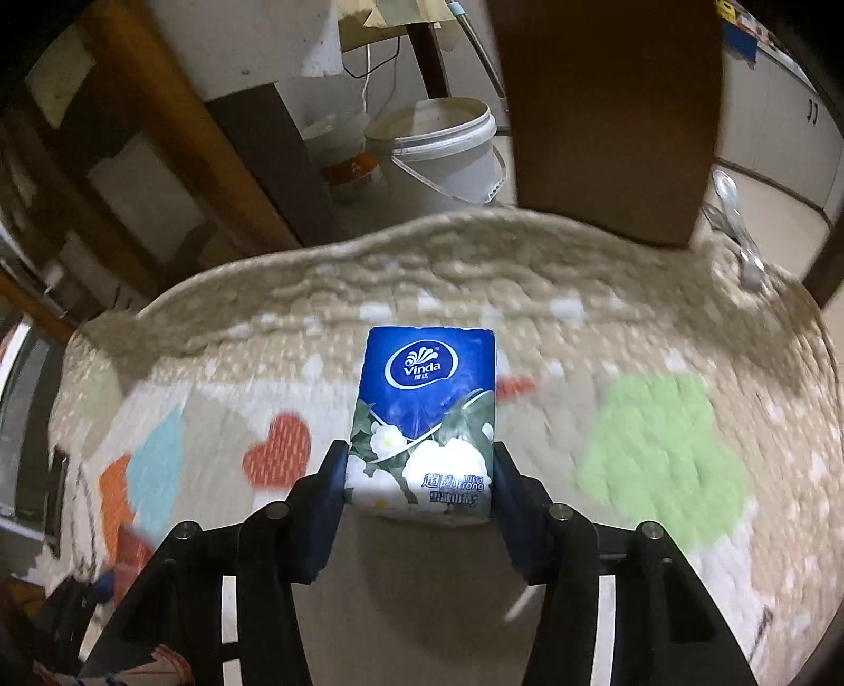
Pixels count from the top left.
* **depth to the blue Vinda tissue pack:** 10.0 cm
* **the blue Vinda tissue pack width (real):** 4.7 cm
